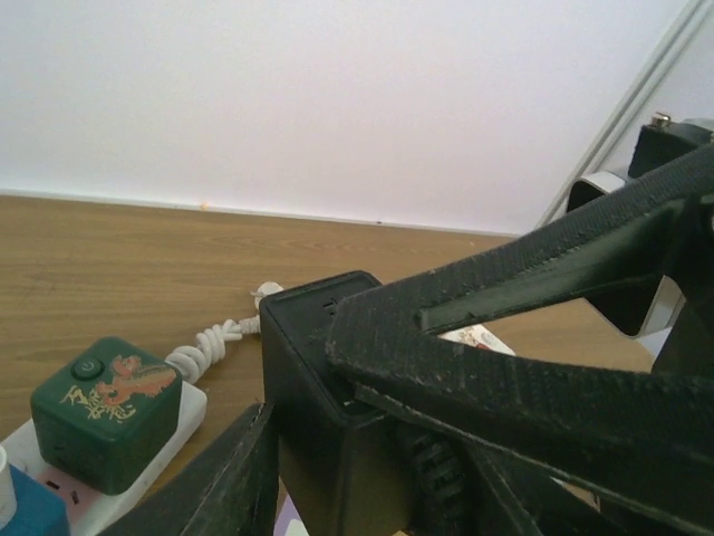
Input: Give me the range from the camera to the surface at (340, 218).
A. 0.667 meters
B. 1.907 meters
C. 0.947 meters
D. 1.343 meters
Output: A. 0.667 meters
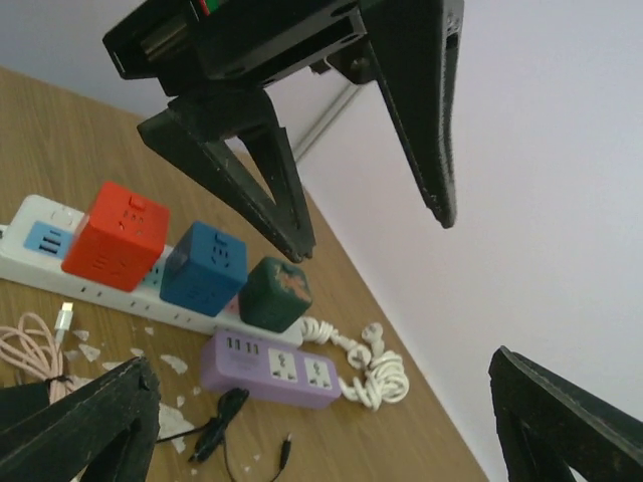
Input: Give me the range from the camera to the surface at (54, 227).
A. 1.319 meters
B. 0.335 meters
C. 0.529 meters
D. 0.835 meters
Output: B. 0.335 meters
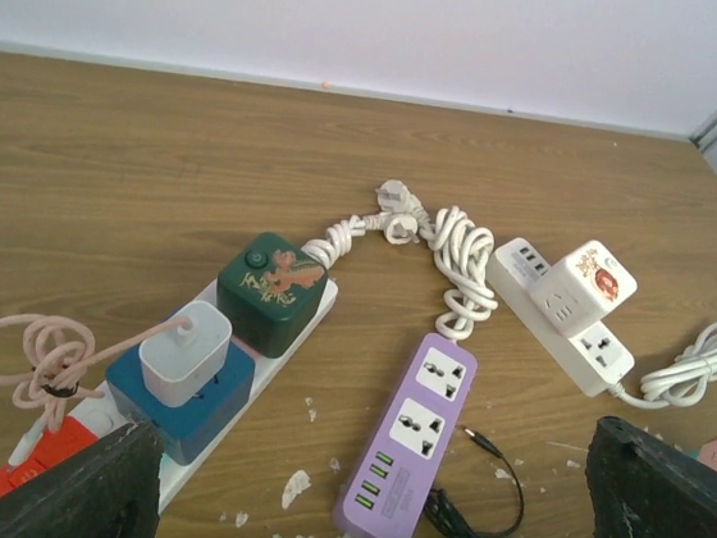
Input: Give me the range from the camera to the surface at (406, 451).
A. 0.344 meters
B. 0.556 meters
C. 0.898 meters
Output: A. 0.344 meters
